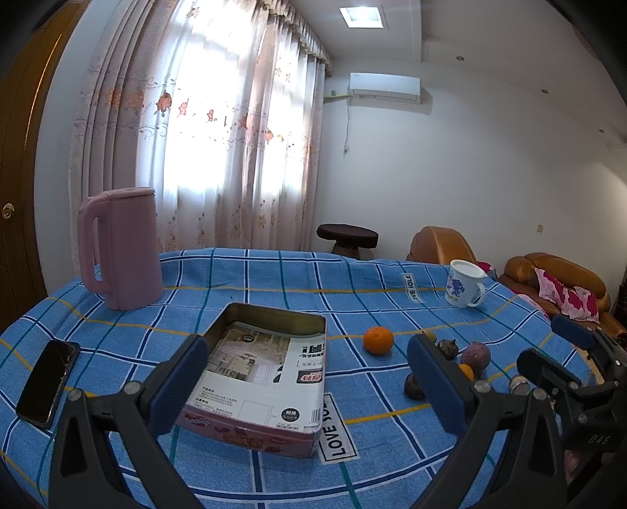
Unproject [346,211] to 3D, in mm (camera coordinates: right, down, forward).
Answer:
(452, -646, 2657)

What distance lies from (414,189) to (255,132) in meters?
1.762

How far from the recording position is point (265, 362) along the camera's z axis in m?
0.295

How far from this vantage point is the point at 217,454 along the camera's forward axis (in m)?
0.158

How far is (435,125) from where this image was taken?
2.005m

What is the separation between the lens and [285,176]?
210.6 centimetres

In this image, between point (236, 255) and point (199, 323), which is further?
point (236, 255)

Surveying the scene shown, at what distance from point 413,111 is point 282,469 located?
2.946 m

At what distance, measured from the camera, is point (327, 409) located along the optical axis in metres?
0.232

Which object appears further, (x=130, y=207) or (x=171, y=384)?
(x=130, y=207)

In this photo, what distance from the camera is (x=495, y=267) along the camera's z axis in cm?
213.6

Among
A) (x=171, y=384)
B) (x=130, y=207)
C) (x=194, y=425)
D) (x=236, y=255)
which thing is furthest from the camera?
(x=236, y=255)

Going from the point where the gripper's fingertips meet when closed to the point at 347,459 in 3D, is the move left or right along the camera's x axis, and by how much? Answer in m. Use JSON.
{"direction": "right", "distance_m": 0.039}

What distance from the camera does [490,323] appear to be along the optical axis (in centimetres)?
42.2

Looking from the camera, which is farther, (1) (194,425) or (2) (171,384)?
(1) (194,425)

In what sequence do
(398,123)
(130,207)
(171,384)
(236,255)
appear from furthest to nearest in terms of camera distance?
(398,123) > (236,255) > (130,207) > (171,384)

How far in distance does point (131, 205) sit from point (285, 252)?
352 mm

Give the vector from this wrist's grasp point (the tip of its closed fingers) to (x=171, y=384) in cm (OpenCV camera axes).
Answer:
(-4.9, 0.8, -6.0)

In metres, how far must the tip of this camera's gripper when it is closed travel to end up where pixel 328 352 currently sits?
0.222

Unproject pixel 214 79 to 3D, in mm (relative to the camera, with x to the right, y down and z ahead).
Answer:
(-524, -1069, 968)

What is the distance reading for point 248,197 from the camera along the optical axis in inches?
62.61

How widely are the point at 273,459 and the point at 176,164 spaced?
4.078 ft

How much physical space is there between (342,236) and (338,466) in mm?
2091

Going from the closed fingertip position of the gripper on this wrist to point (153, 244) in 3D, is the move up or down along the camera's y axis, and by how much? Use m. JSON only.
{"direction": "up", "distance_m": 0.078}

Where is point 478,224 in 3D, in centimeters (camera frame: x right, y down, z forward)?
(190.7, -47.6, 212.7)

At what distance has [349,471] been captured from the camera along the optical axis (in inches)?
6.13

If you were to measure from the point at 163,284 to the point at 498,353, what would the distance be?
0.694m
